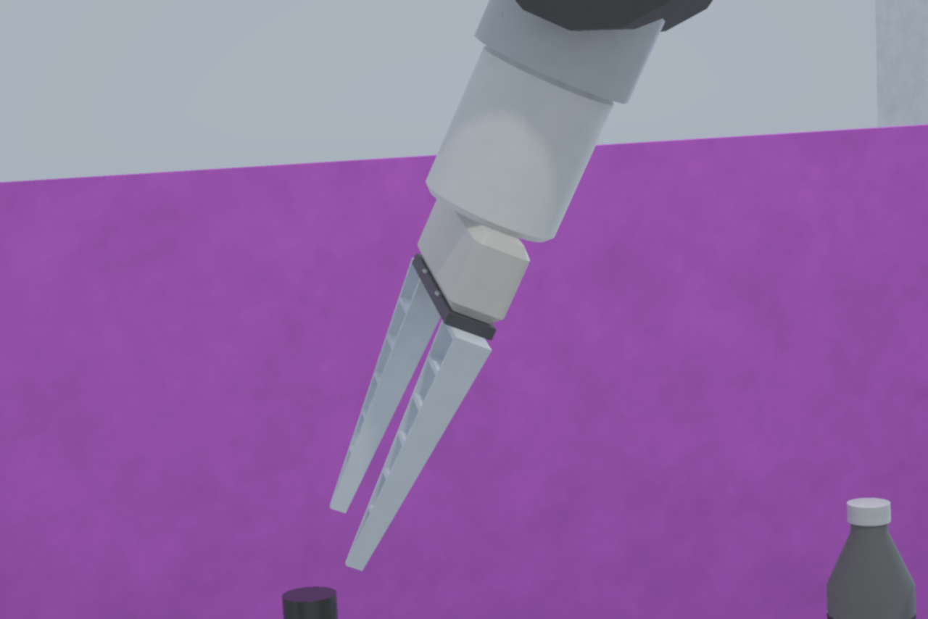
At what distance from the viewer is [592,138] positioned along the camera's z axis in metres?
0.799

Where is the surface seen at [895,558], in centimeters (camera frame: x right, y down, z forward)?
(30.2, 17.4, 127.7)

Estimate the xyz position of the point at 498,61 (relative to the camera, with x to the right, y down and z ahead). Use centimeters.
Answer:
(1.5, -10.7, 78.6)

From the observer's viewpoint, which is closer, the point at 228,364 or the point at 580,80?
the point at 580,80

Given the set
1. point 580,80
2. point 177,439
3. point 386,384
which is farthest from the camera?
point 177,439

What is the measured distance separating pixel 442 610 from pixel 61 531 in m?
0.320

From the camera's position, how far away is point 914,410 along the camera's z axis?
1.628 meters

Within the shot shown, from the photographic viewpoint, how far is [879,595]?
4.148ft

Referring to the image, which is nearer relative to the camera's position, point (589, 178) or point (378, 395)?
point (378, 395)

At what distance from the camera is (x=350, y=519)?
148.3cm

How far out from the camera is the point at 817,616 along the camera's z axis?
1.620m

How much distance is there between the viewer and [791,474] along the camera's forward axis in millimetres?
1598

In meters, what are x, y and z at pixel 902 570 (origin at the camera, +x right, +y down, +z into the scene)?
(0.308, 0.183, 1.278)

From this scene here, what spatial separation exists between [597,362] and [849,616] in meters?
0.347

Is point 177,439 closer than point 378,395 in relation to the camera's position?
No

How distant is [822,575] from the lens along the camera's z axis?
1.617 metres

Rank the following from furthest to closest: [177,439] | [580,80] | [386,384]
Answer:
[177,439] → [386,384] → [580,80]

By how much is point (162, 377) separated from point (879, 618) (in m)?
0.571

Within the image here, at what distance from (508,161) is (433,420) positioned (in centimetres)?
11.7

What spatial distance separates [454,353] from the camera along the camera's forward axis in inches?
30.66

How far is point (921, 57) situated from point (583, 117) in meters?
5.581

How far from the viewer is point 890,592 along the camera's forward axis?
126.5 cm

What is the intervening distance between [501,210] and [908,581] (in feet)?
2.017
